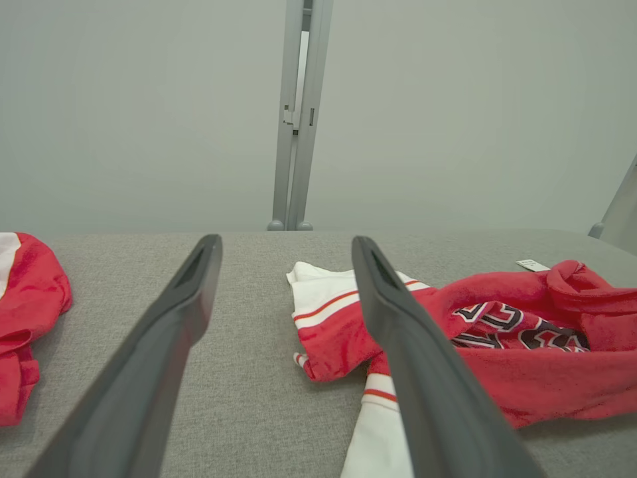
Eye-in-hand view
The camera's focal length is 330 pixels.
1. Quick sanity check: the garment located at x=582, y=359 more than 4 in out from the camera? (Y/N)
Y.
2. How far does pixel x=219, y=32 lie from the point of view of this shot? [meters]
0.555 m.
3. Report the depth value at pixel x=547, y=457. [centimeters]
22.7 cm.
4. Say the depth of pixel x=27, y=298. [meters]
0.249 m.
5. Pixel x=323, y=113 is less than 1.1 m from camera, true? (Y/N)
Y.
